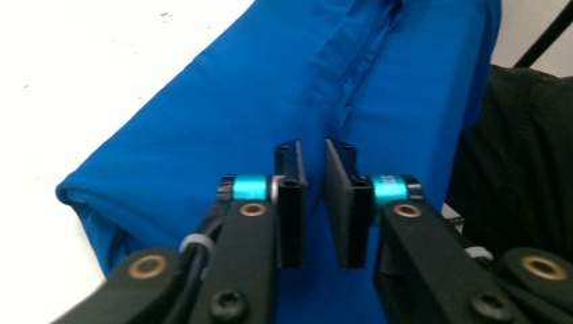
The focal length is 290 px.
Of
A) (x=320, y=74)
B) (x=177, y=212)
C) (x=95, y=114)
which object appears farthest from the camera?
(x=95, y=114)

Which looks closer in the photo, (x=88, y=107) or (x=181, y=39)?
(x=88, y=107)

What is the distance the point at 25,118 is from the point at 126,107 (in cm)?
8.1

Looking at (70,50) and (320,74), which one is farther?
(70,50)

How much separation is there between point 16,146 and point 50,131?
0.074ft

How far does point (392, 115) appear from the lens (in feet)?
0.52

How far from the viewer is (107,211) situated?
123 mm

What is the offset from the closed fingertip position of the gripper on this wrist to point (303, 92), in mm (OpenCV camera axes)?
(0, -46, 51)

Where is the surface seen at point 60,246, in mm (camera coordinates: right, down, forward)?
(-114, 42, 146)

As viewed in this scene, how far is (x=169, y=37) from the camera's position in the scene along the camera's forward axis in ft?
0.80

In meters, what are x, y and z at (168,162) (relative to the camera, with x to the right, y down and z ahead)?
(-0.058, 0.000, 0.143)

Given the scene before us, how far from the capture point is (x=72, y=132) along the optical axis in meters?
0.19

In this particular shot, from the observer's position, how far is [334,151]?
100 millimetres

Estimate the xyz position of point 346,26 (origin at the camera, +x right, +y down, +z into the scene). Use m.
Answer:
(0.040, -0.091, 0.195)

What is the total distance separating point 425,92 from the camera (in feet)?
0.55

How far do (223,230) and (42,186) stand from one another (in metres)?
0.17

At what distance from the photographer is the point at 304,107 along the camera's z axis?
158 millimetres

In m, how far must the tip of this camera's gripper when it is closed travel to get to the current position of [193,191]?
0.05

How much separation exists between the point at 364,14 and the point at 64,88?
230 millimetres

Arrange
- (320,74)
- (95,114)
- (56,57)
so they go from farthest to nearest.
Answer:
(56,57) → (95,114) → (320,74)

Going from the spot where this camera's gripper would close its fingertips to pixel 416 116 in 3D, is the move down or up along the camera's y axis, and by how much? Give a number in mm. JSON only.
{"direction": "up", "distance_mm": 32}

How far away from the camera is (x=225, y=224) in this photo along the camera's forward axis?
0.219ft

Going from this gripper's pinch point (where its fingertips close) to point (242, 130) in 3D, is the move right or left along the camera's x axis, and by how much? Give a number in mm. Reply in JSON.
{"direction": "left", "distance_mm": 33}

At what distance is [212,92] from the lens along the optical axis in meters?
0.18

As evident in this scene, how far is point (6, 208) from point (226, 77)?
0.15m

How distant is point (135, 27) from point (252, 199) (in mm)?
257

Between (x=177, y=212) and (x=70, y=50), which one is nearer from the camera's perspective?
(x=177, y=212)
